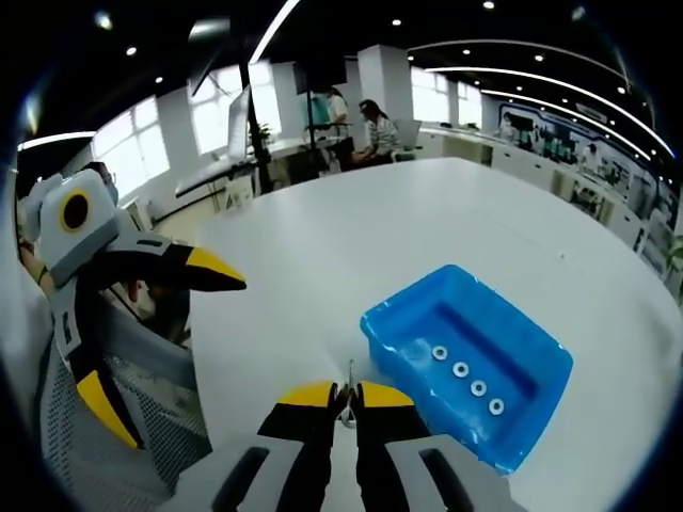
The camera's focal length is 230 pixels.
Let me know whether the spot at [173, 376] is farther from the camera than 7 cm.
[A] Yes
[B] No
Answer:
A
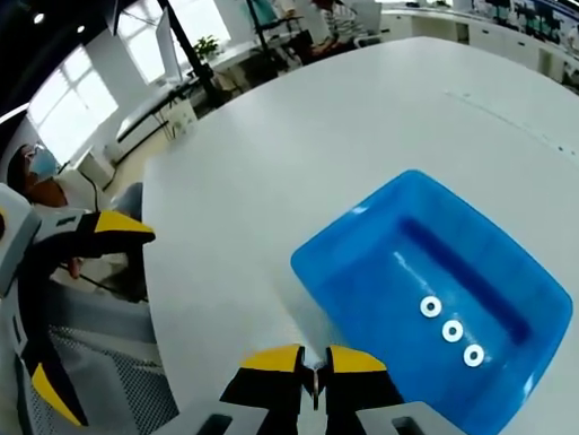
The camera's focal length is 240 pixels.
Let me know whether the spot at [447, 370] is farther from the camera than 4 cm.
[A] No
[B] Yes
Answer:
B
